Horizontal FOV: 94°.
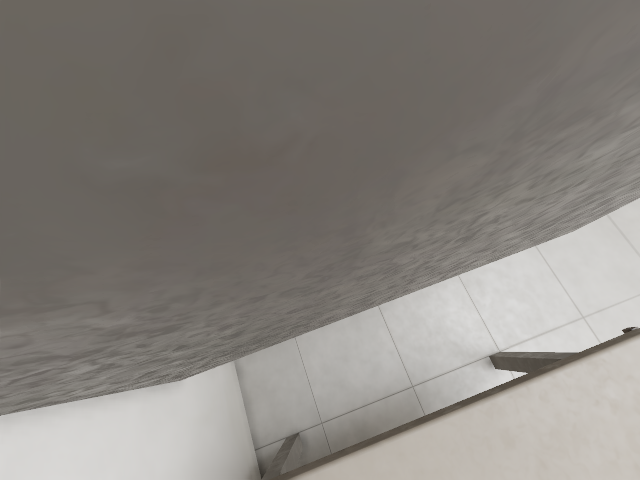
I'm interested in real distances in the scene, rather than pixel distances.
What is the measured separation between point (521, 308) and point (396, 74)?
1.71m

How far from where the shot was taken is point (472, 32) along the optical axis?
0.11 metres

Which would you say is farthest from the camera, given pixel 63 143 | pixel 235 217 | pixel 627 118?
pixel 627 118

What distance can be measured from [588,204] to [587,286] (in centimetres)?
125.1

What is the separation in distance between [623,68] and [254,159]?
21.2cm

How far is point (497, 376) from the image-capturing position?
1372 millimetres

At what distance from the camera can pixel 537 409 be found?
68.1 centimetres

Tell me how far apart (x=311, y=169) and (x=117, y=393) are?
0.79 metres

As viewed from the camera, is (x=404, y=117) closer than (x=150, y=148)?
No

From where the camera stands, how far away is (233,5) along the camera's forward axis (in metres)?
0.07

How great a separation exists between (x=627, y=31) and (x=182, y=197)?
22.0 centimetres

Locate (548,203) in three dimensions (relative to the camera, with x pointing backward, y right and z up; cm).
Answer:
(-43.8, 33.7, 5.4)

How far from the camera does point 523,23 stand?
11.2 cm

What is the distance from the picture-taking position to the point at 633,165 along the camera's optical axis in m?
0.41

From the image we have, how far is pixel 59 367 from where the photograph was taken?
12.45 inches

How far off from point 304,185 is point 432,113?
0.237 ft

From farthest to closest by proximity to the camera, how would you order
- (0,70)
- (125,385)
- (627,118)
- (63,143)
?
(125,385) > (627,118) > (63,143) > (0,70)

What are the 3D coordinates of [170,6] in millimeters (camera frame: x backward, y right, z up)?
(-70, -35, 55)

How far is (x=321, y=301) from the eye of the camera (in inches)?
20.43

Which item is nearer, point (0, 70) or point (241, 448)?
point (0, 70)

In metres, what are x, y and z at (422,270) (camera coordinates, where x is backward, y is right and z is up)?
(-0.607, 0.210, -0.062)

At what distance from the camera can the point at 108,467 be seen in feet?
1.92

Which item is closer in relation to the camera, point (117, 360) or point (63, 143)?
point (63, 143)
